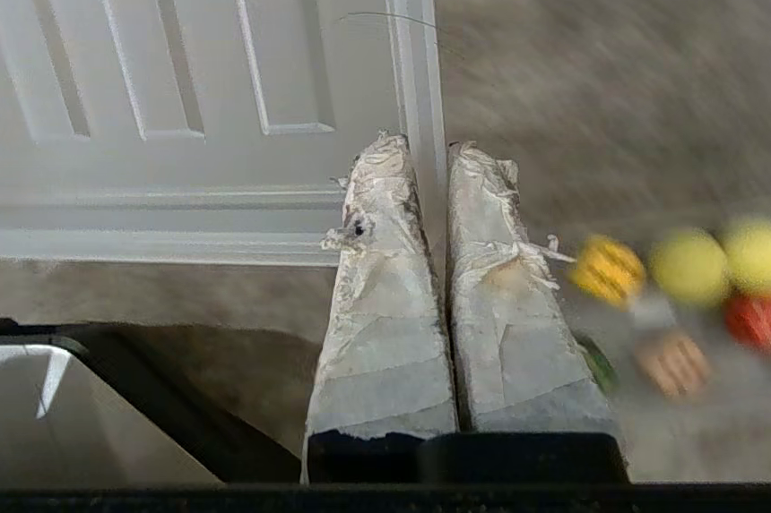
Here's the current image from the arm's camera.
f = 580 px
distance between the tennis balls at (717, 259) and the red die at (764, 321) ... 0.074 m
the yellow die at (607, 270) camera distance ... 0.546 m
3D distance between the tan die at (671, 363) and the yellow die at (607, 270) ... 0.106 m
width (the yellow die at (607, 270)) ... 0.067 m
